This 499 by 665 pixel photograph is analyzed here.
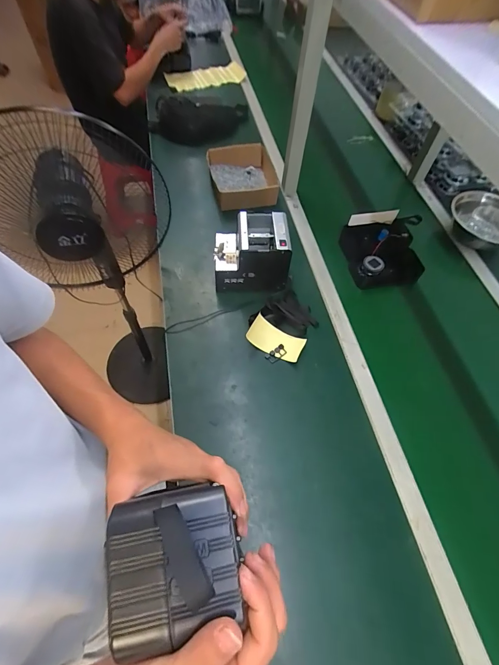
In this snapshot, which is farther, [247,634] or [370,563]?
[370,563]

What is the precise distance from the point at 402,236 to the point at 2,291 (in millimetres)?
899

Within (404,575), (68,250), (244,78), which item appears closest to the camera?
(404,575)

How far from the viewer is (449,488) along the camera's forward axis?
0.851m

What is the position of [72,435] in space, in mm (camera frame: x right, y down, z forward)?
(-189, 110, 357)

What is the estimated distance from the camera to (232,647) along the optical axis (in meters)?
0.203

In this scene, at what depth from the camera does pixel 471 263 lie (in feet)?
3.117

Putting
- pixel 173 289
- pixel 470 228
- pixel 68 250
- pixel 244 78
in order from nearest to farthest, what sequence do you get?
1. pixel 68 250
2. pixel 173 289
3. pixel 470 228
4. pixel 244 78

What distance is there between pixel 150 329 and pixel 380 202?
1.122 metres

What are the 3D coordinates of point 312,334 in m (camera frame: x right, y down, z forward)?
(0.150, 0.003, 0.797)

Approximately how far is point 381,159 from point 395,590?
1326 millimetres

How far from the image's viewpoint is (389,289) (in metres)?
0.849

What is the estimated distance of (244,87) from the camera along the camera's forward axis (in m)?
1.495

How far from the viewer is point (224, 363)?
29.94 inches

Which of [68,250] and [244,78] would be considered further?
[244,78]

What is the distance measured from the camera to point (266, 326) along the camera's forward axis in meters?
0.780

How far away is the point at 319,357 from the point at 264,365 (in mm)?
127

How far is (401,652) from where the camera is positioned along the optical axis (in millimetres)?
515

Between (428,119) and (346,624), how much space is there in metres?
1.374

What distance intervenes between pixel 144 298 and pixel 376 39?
1458 mm

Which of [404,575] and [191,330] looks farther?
[191,330]

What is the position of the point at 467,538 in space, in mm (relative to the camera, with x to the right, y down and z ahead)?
(521, 493, 819)

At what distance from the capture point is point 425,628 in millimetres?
529
